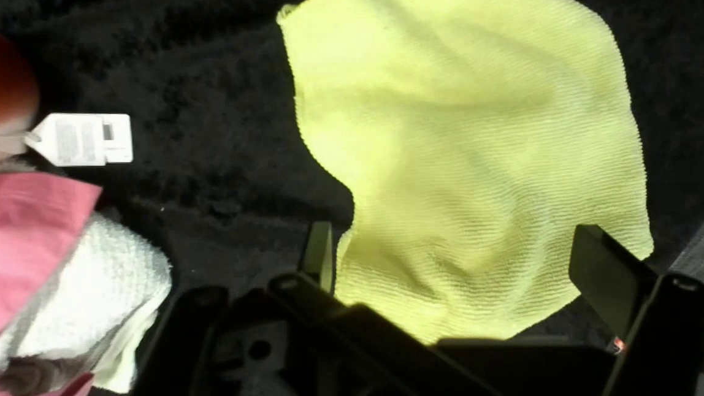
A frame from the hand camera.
the white tag at (84, 140)-the yellow cloth at (463, 126) closer to camera	the yellow cloth
width (the white tag at (84, 140))	3 centimetres
straight-line distance the white tag at (84, 140) to the yellow cloth at (463, 126)	22 centimetres
